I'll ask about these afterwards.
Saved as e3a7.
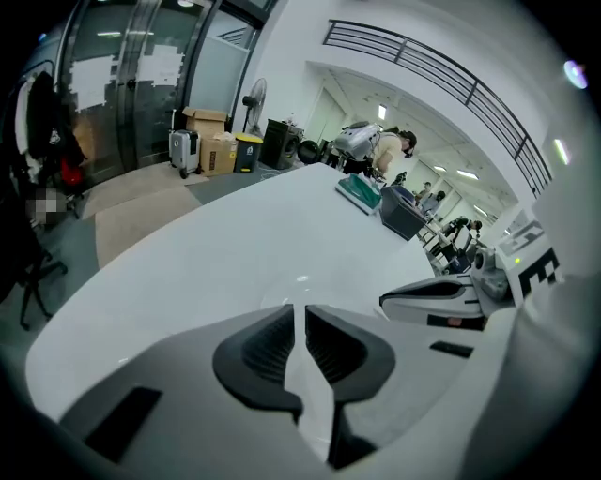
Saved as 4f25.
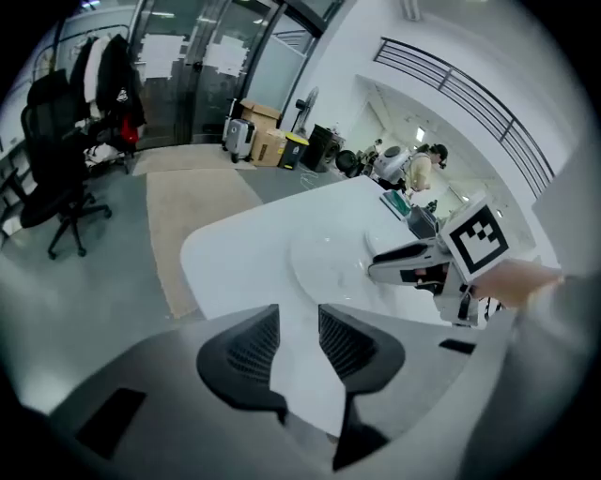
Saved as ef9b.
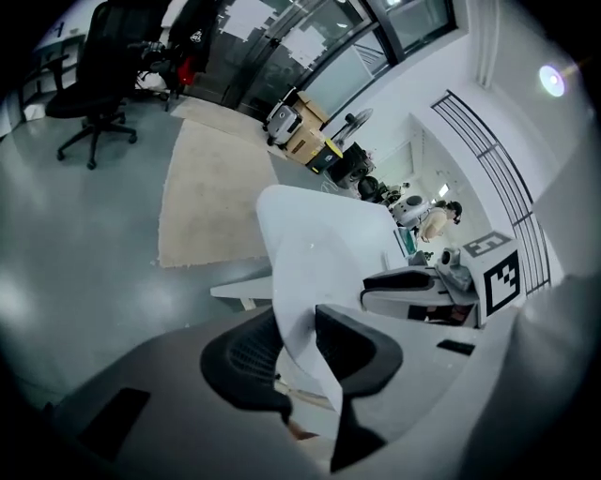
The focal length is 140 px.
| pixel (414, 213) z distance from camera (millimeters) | 1250 |
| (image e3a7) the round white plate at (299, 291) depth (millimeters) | 182 |
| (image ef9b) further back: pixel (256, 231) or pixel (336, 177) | pixel (336, 177) |
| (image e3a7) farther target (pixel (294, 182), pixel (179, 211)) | pixel (179, 211) |
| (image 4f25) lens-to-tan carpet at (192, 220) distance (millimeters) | 977 |
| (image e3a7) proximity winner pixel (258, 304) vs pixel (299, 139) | pixel (258, 304) |
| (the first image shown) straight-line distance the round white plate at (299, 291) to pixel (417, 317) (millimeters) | 140 |
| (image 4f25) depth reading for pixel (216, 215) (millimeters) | 1112 |
